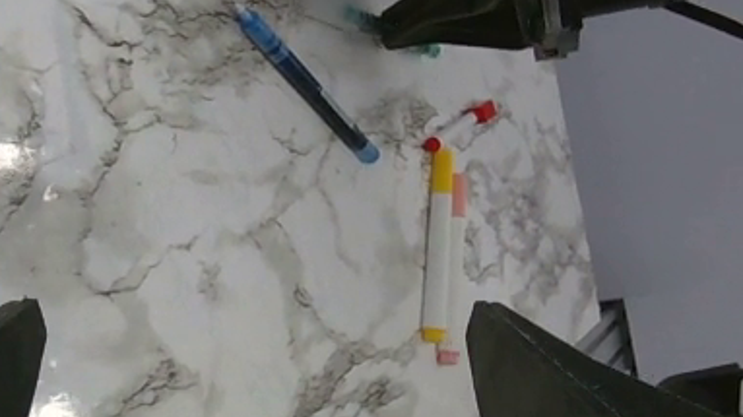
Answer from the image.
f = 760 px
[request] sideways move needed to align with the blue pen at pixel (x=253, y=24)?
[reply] Left by 0.8 centimeters.
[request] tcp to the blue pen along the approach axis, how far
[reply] 20.2 centimeters.
